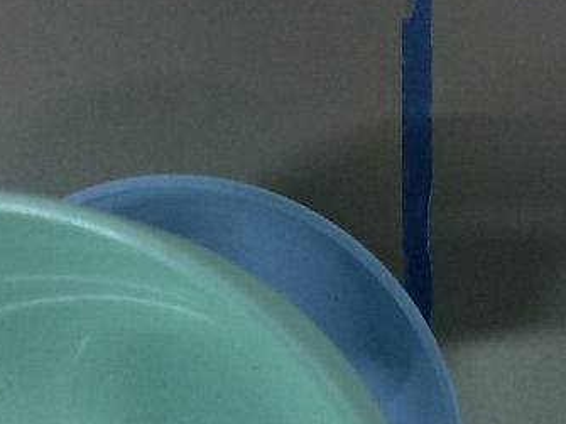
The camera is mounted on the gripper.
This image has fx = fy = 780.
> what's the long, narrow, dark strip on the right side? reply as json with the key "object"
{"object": "tape"}
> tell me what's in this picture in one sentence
a mint green bowl sits in front of a blue one, with a strip of dark blue tape on the grey surface behind them.
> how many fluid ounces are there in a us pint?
there are 16 fluid ounces in a us pint.
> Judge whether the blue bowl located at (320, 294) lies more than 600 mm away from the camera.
No.
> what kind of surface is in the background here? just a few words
a plain grey surface
